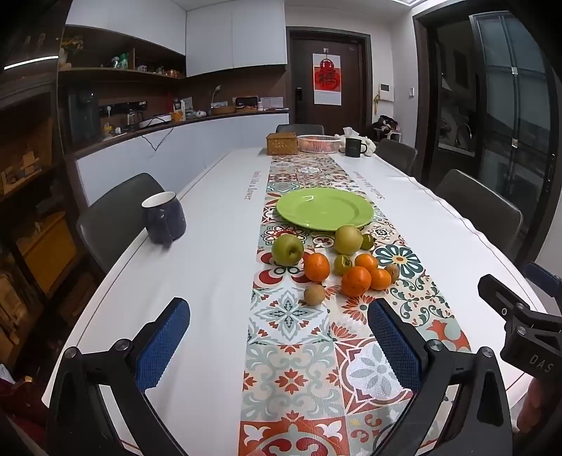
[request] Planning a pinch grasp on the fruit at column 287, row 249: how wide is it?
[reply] 4.7 cm
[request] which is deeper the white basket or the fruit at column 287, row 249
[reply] the white basket
